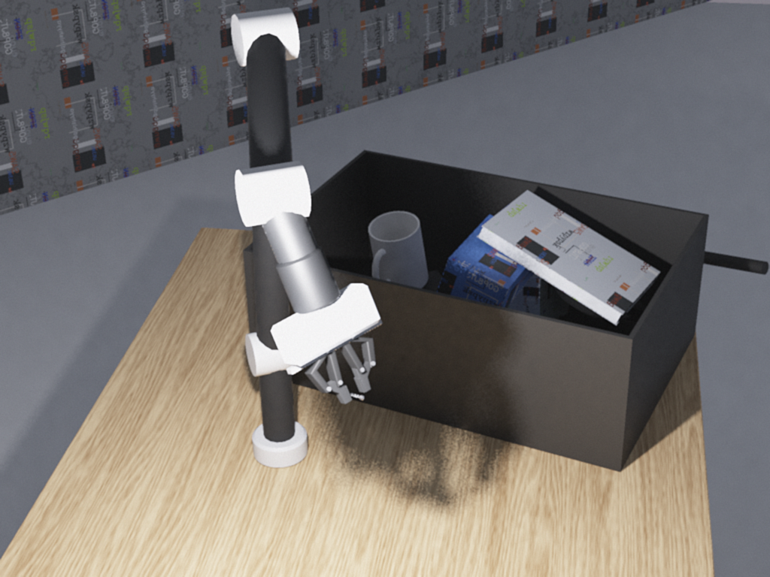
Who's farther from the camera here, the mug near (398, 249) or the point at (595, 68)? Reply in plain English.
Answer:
Comparing the point at (595, 68) and the mug near (398, 249), the more distant object is the point at (595, 68).
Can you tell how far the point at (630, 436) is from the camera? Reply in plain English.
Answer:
The point at (630, 436) is at a depth of 1.87 meters.
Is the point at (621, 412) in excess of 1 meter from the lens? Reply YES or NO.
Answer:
YES
